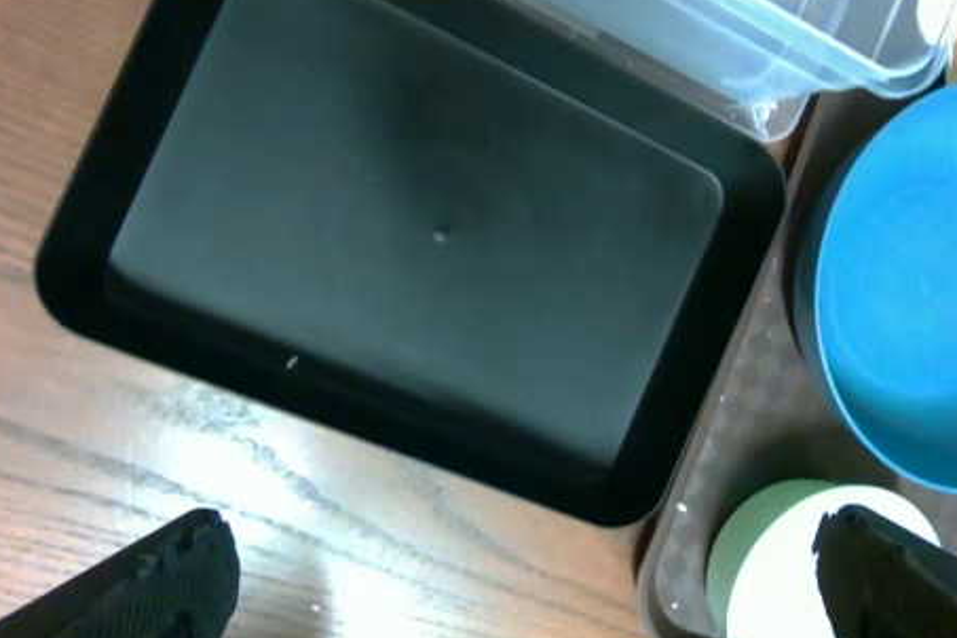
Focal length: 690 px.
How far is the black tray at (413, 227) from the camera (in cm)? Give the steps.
Actual size ≈ 28.9 cm
Edges: (117, 86), (722, 346)
Apparent size = √((722 − 117)² + (346 − 86)²) = 659 px
Depth = focal length × actual size ÷ apparent size = 690 × 28.9 ÷ 659 = 30.3 cm
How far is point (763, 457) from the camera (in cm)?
36.1
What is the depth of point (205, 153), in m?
0.295
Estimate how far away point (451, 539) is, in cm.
33.1
